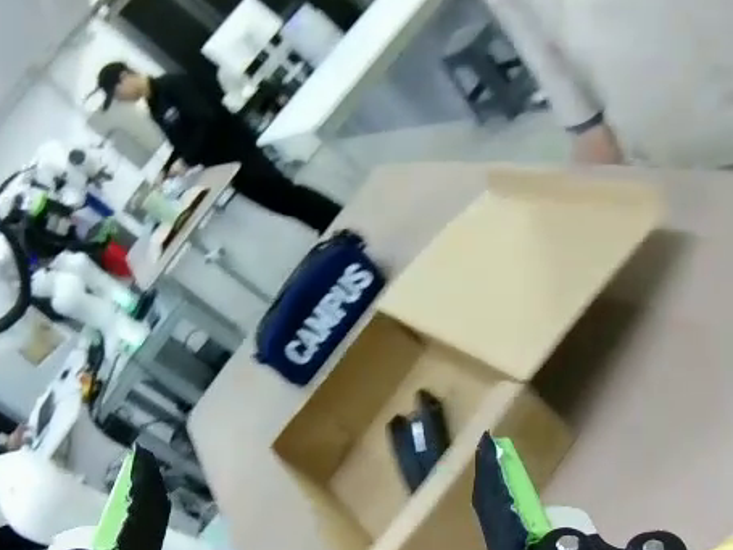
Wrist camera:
The point at (495, 266) lies at roughly 0.52 metres from the camera.
The point at (2, 395) sits 4.92 metres from the camera.
The nearer to the camera, of the point at (469, 295) and the point at (511, 75), is the point at (469, 295).
The distance between the camera and the point at (258, 86) comes out to 4.68 metres.
The distance between the lens and the point at (524, 449) is 0.41 metres.
From where the picture was taken, the point at (200, 370) is about 2.57 metres away.
